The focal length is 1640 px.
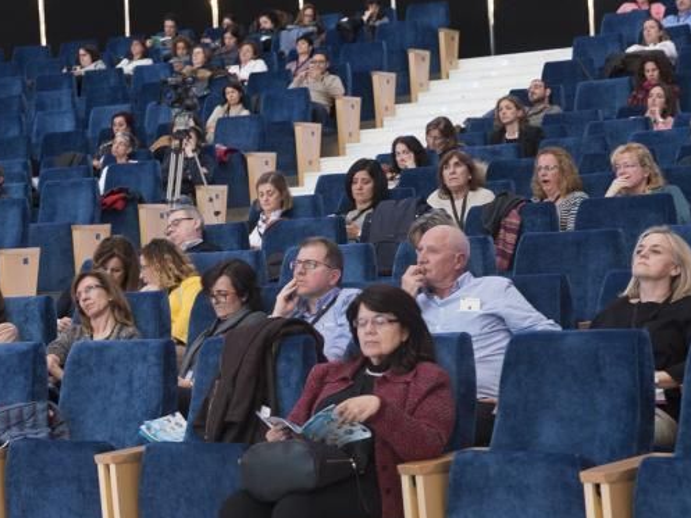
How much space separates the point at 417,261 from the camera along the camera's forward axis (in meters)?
4.47

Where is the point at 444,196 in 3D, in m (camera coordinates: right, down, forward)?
(0.35, -0.22, 5.89)

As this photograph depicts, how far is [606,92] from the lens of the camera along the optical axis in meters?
8.20

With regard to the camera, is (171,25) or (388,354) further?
(171,25)

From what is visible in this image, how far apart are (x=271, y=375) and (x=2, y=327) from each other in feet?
4.14

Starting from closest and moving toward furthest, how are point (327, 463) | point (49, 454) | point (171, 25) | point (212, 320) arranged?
point (327, 463) < point (49, 454) < point (212, 320) < point (171, 25)

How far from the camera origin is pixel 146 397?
3.93 meters

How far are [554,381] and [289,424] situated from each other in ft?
1.79

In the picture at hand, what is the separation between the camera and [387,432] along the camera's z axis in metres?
3.38

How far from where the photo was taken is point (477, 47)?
1213 cm

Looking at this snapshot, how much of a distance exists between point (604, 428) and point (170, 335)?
1932 millimetres

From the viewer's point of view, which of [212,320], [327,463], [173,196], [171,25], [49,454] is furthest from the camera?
[171,25]

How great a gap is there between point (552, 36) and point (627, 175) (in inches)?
260

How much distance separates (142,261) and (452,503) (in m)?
2.26

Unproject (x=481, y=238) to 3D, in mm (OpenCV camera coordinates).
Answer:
(426, -65, 5198)

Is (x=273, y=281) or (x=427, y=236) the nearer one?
(x=427, y=236)

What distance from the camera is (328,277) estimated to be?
4.20 meters

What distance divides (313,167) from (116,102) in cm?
195

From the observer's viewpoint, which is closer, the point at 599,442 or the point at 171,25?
the point at 599,442

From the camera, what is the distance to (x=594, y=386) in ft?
10.9

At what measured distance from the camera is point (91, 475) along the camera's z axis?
3821 mm

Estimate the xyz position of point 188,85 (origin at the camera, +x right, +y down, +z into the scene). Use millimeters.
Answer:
(-877, -972, 9150)

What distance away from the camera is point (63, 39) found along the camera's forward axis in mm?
13430
